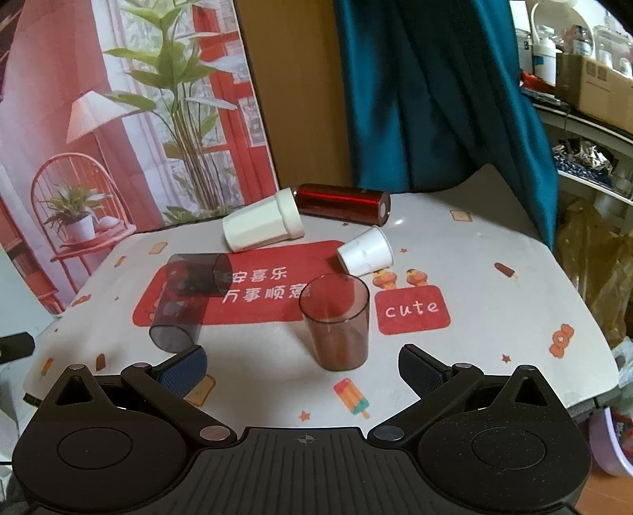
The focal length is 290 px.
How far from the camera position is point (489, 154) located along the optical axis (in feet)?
1.398

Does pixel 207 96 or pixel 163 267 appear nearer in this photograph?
pixel 163 267

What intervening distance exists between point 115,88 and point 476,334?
0.954m

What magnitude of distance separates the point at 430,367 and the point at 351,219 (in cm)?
45.2

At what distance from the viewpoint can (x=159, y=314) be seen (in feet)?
1.135

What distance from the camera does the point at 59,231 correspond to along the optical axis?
0.774m

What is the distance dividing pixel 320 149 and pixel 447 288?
1.441 feet

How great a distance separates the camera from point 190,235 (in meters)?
0.619

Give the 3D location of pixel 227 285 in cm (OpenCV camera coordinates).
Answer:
(-12.2, 1.3, 44.6)

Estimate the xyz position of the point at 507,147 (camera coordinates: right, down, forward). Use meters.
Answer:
(0.310, -0.198, 0.345)

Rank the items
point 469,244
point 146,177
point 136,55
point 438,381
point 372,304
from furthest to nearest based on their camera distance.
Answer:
point 146,177
point 136,55
point 469,244
point 372,304
point 438,381

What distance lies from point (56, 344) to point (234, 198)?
0.621m

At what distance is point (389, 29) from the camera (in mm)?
346

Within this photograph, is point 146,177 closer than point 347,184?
No

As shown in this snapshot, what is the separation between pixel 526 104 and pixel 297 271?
0.443 m

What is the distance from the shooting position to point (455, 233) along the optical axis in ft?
1.494

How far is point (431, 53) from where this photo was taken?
0.328 metres

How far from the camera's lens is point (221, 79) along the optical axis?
2.006 feet

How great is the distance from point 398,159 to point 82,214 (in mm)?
955

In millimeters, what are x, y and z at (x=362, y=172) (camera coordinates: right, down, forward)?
(117, -218, 582)

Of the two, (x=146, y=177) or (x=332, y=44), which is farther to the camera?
(x=146, y=177)

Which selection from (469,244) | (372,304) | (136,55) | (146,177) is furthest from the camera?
(146,177)

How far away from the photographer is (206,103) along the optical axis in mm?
646
